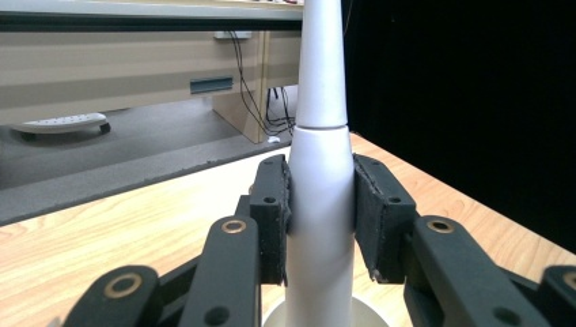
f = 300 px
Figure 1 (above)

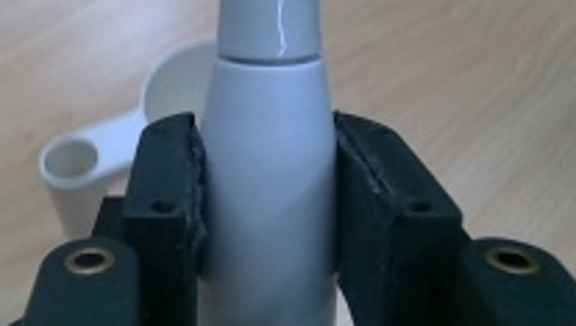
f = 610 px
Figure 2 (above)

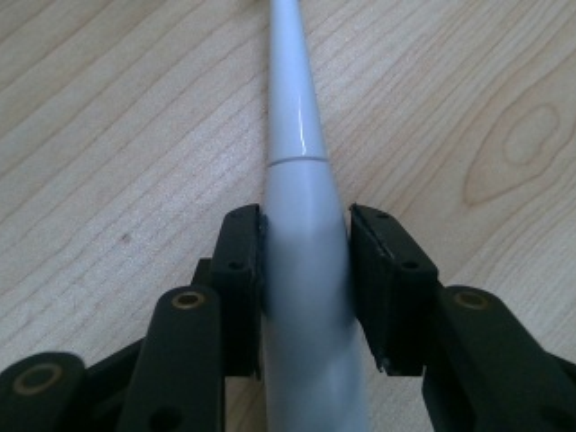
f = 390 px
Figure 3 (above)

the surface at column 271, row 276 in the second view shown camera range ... 3.7 inches
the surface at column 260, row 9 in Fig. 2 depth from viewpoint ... 3.5 inches
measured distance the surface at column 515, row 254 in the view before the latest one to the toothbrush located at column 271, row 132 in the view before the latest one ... 1.4 inches
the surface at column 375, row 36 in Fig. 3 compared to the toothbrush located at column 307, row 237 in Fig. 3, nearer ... The toothbrush located at column 307, row 237 in Fig. 3
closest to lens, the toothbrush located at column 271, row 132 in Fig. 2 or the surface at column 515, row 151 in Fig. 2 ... The toothbrush located at column 271, row 132 in Fig. 2
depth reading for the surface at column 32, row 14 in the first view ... 28.1 inches
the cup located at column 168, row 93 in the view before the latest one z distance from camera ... 13.9 inches
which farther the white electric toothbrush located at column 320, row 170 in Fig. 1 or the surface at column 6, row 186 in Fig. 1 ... The surface at column 6, row 186 in Fig. 1
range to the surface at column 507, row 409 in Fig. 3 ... 1.9 inches
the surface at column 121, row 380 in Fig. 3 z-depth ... 2.6 inches
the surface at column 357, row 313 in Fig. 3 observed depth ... 3.6 inches
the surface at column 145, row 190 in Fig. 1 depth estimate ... 14.5 inches
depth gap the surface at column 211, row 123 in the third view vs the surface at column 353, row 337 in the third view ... 1.0 inches
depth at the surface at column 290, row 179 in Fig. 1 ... 3.8 inches
